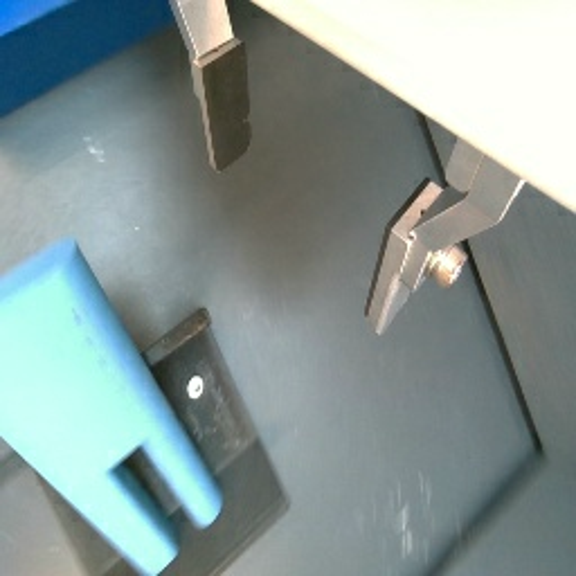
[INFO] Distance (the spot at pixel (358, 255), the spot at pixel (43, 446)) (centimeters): 21.3
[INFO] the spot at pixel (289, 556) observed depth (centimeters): 24.8
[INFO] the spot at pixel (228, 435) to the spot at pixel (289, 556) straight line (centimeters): 8.2
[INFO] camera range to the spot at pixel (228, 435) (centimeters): 23.3
